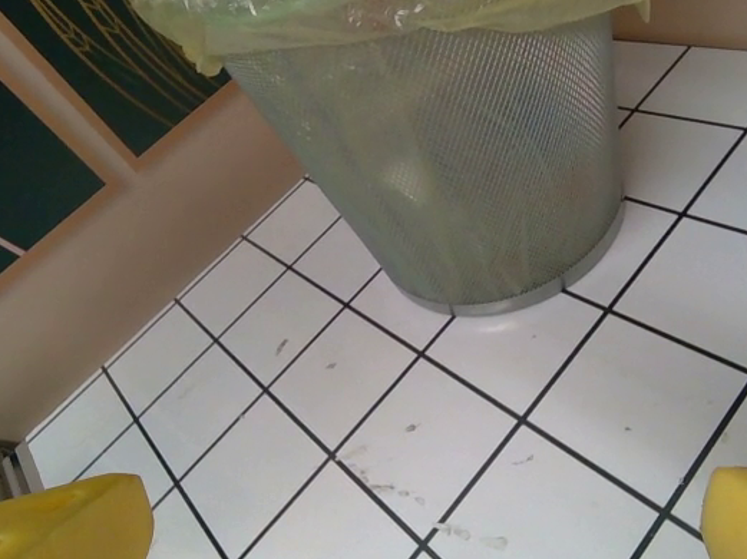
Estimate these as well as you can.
Operator: What is the lateral distance, with direction, from the gripper tips to the bin seen at (442, 129)? (Unit: m)
Robot: right 0.013 m
Operator: How far forward, along the gripper's axis, is the bin seen at (442, 129) from the tips of the jaws?
(A) 0.124 m
(B) 0.241 m
Robot: B
